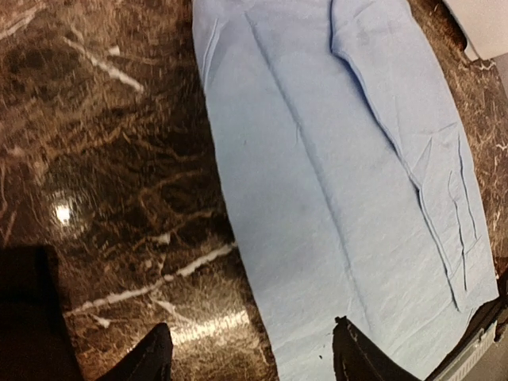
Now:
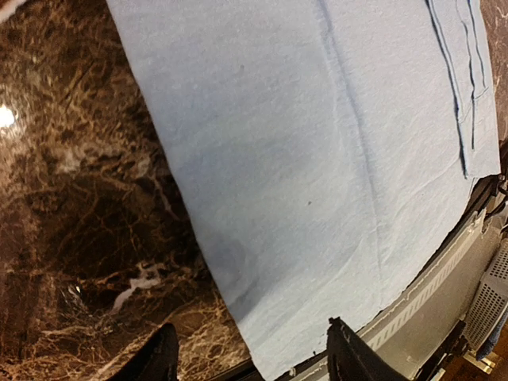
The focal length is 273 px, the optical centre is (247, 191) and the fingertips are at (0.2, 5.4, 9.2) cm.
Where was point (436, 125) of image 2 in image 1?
[426, 288]
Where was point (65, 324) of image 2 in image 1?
out of view
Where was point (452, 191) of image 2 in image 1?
[445, 326]
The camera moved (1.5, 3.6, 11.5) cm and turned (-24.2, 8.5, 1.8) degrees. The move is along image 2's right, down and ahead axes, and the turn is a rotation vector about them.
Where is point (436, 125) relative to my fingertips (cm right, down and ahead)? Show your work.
Match in image 1: (426, 288)
Lens distortion: too large to triangulate
Depth ≈ 15.8 cm
Right of the camera ≈ 13.5 cm
Down from the camera ≈ -4.7 cm
From the fingertips = (right, down, depth) - fingertips = (13.5, -4.7, 15.8) - (0.2, 5.4, 9.2) = (13.3, -10.1, 6.6) cm
Between the fingers? no
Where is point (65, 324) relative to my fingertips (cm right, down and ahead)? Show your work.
Match in image 1: out of view, so can't triangulate
Depth ≈ 8.7 cm
Right of the camera ≈ -7.6 cm
Down from the camera ≈ 5.5 cm
From the fingertips = (right, down, depth) - fingertips = (-7.6, 5.5, 8.7) - (0.2, 5.4, 9.2) = (-7.8, 0.1, -0.5) cm
Between the fingers? no
